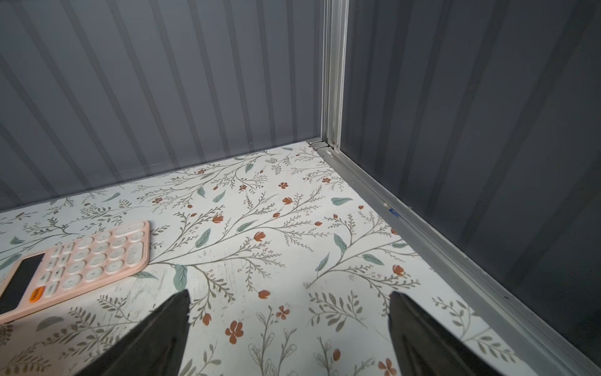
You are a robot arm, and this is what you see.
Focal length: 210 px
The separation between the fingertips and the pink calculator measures 30 centimetres.
